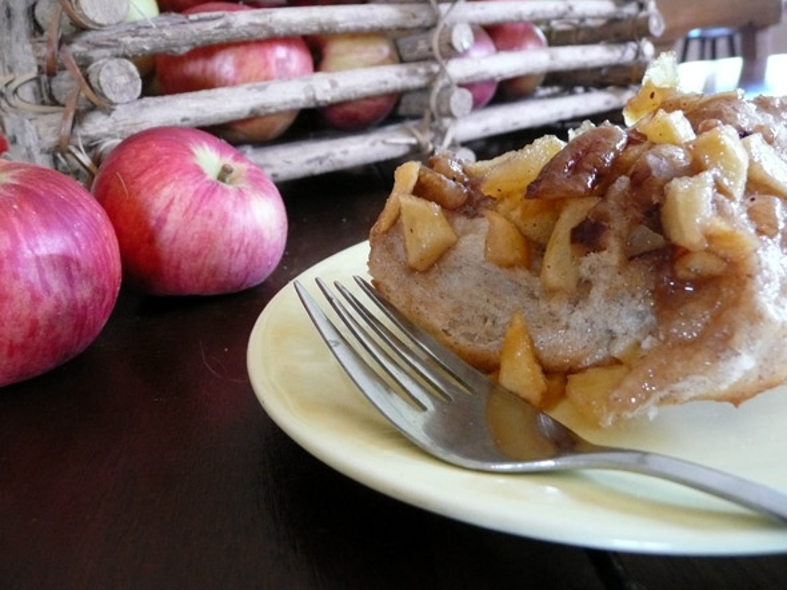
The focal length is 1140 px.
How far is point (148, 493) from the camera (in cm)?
27.8
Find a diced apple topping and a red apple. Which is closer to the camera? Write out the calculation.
Diced apple topping: at (522, 363), depth: about 28.5 cm
Red apple: at (191, 212), depth: about 38.5 cm
Depths: 28.5 < 38.5
Closer to the camera: diced apple topping
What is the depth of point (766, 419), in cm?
27.1
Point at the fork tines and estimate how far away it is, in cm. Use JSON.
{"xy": [379, 347], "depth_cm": 28.7}
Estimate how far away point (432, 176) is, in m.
0.314
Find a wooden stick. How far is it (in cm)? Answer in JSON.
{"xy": [322, 91], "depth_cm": 48.8}
